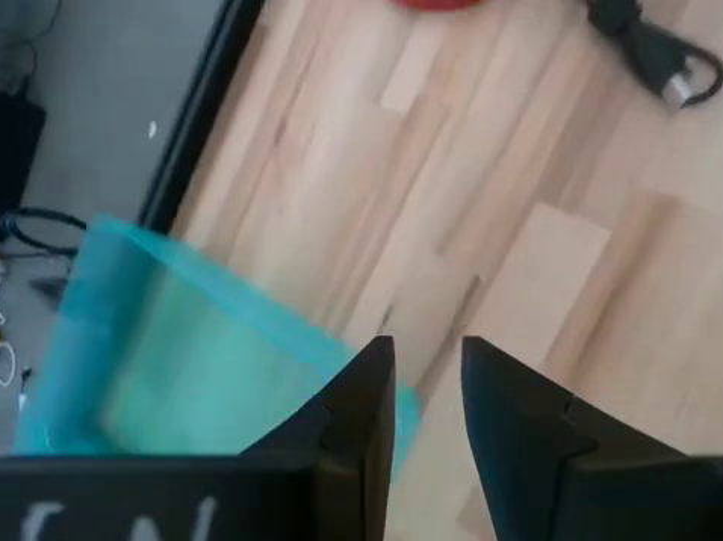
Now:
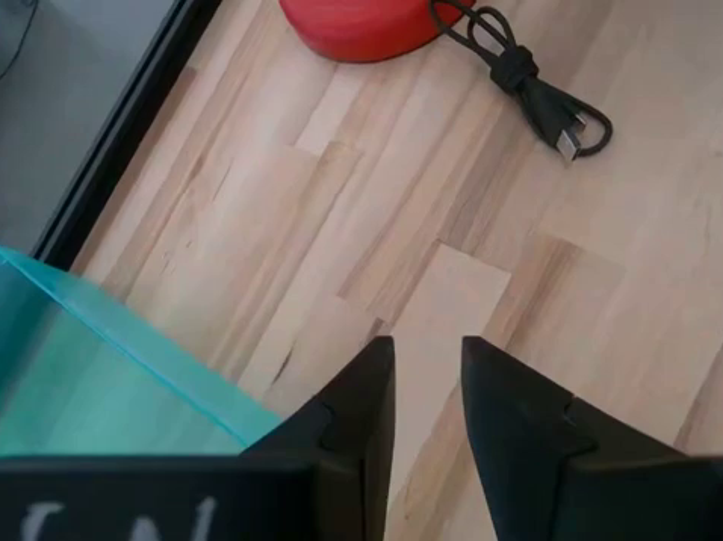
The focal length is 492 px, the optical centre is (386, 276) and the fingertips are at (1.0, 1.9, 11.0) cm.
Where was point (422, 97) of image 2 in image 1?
[512, 45]
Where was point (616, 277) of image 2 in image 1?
out of view
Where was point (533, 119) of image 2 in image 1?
[636, 64]
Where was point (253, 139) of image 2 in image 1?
[335, 99]
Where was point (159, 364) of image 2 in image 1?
[265, 323]
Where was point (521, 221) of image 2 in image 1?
[622, 174]
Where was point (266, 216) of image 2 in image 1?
[356, 177]
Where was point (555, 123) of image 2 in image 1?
[660, 68]
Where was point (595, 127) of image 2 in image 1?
[705, 71]
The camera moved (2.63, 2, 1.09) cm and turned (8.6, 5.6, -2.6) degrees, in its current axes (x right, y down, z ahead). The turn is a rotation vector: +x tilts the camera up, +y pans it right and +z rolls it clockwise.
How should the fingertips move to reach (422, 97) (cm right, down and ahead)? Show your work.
In image 1: (512, 45)
Lens distortion: small
Without the rotation = (512, 45) rotated by (-8.6, -5.6, 2.6) degrees = (464, 138)
Shift in x = 464 − 422 = 42 px
Pixels from centre = 464 − 386 = 78 px
Depth = (focal length × move right − pixels from centre × move ahead) / shift = (492 × 2.63 − 78 × 1.09) / 42 = (1293.96 − 85.02) / 42 = 1208.94 / 42 = 28.8 cm
Right of the camera = (x − centre x) × depth / focal length = (422 − 386) × 28.8 / 492 = 2.1 cm
Down from the camera = (y − centre y) × depth / focal length = (97 − 276) × 28.8 / 492 = -10.5 cm
Offset = (right, down, depth) − fingertips = (2.1, -10.5, 28.8) − (1.0, 1.9, 11.0) = (1.1, -12.4, 17.8) cm
Is that point where the fingertips would close? no
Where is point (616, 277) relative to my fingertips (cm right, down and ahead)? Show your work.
In image 1: out of view, so can't triangulate
Depth by eye ≈ 22.7 cm
Right of the camera = (x − centre x) × depth / focal length = (616 − 386) × 22.7 / 492 = 10.6 cm
Down from the camera = (y − centre y) × depth / focal length = (277 − 276) × 22.7 / 492 = 0.0 cm
Offset = (right, down, depth) − fingertips = (10.6, 0.0, 22.7) − (1.0, 1.9, 11.0) = (9.6, -1.9, 11.7) cm
Is that point where the fingertips would close? no
